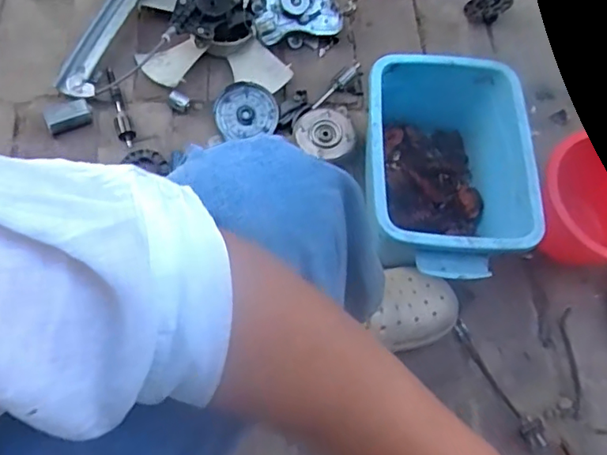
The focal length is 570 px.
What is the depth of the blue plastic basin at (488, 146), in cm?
73.8
